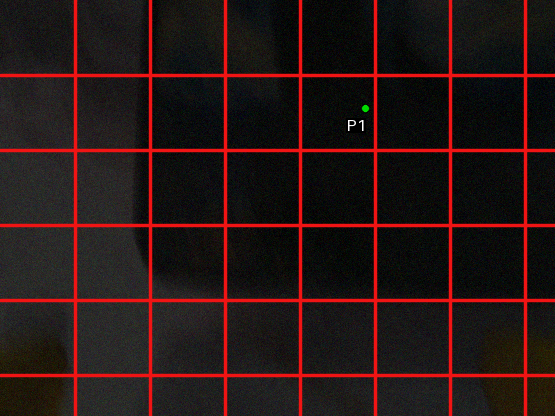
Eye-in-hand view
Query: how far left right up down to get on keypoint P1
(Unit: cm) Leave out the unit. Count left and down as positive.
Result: (-2.5, -4.7)
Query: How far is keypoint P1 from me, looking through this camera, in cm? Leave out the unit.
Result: 11.1
